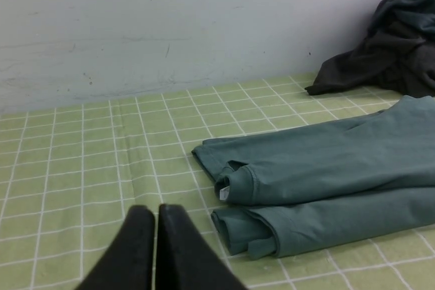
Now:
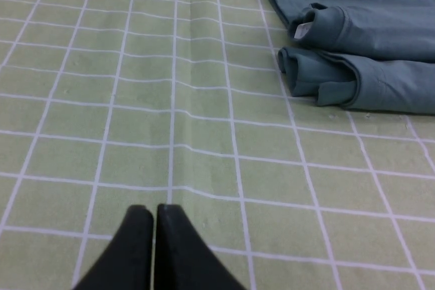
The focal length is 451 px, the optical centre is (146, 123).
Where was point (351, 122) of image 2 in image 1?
[282, 269]
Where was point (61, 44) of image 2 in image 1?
[28, 257]
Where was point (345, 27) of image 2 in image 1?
[255, 186]
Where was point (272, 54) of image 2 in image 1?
[207, 215]
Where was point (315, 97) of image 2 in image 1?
[248, 253]
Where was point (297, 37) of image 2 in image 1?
[221, 198]
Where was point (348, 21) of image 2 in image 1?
[256, 181]
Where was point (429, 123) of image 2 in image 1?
[345, 252]
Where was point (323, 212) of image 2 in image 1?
out of view
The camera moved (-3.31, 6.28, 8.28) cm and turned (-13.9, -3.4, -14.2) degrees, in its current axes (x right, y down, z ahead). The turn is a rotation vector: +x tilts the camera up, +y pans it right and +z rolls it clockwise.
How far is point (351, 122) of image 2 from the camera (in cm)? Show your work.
In image 1: (282, 269)
Lens distortion: small
Corrected for the turn = (282, 269) rotated by (13.9, 3.4, 14.2) degrees = (278, 188)
Disparity in x = 278 - 351 = -73 px
Pixels from centre = 278 - 146 = 132 px
Depth = (focal length × move right - pixels from centre × move ahead) / disparity = (451 × (-3.31) - 132 × 8.28) / (-73) = (-1492.81 - 1092.96) / (-73) = -2585.77 / (-73) = 35.4 cm
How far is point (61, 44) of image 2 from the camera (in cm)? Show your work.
In image 1: (28, 257)
Lens distortion: small
Corrected for the turn = (28, 257) rotated by (13.9, 3.4, 14.2) degrees = (45, 116)
Disparity in y = 116 - 44 = 72 px
Pixels from centre = 116 - 123 = -7 px
Depth = (focal length × move down - pixels from centre × move ahead) / disparity = (451 × 6.28 - (-7) × 8.28) / 72 = (2832.28 - (-57.96)) / 72 = 2890.24 / 72 = 40.1 cm
